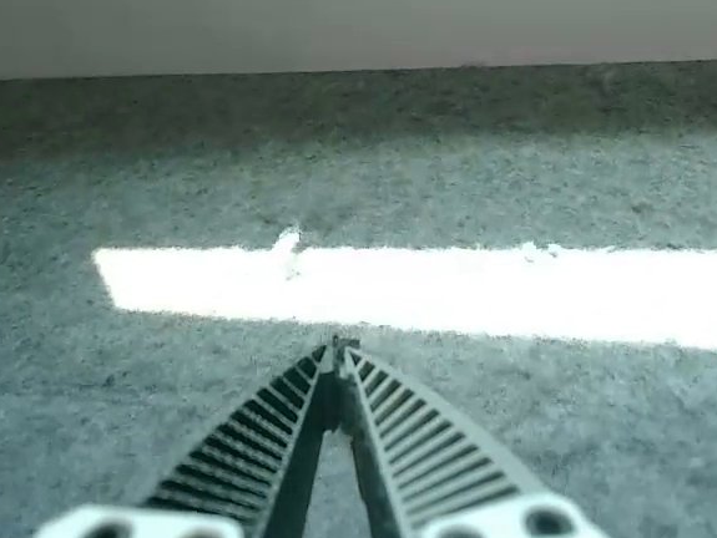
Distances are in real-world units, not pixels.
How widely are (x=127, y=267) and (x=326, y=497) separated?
0.540 ft

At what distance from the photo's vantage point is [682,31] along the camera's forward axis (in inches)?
15.60

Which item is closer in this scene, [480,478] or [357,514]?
[480,478]

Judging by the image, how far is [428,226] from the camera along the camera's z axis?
0.30 m

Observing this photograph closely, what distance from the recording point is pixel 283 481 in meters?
0.09

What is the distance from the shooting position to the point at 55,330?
0.27 meters

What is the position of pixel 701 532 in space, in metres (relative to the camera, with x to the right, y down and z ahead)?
(0.111, 0.086, 0.181)

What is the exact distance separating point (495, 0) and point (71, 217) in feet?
1.03

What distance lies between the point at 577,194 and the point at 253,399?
25.4 centimetres

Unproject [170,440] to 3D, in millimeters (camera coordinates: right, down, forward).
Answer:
(-73, 66, 221)

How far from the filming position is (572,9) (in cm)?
39.3

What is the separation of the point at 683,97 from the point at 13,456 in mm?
425

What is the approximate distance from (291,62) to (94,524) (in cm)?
41.5

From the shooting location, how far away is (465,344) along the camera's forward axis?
24.2cm

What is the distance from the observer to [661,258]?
0.27 m

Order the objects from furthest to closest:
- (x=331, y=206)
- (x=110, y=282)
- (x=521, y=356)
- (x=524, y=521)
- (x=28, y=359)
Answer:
(x=331, y=206)
(x=110, y=282)
(x=28, y=359)
(x=521, y=356)
(x=524, y=521)

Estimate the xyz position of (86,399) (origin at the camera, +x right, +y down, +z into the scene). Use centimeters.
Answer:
(-11.3, 5.4, 23.8)

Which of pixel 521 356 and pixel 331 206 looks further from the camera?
pixel 331 206

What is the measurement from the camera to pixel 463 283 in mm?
268

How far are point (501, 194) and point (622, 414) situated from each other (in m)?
0.14

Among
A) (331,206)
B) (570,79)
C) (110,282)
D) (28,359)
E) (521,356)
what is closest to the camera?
(521,356)

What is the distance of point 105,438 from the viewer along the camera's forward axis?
22.4 centimetres

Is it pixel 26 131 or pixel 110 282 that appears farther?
pixel 26 131
